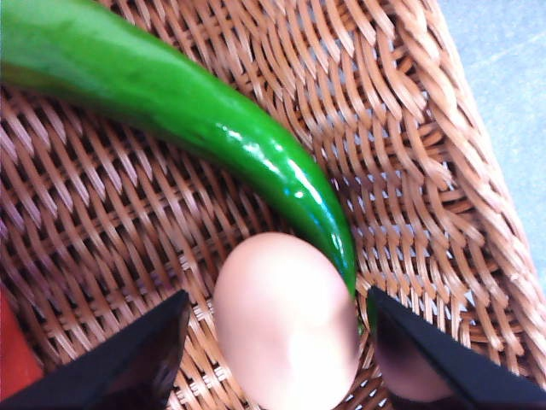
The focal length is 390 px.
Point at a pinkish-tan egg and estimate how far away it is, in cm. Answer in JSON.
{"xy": [286, 321], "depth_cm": 10.9}
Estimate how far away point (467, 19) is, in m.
0.175
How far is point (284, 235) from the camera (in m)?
0.122
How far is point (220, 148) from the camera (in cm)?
11.2
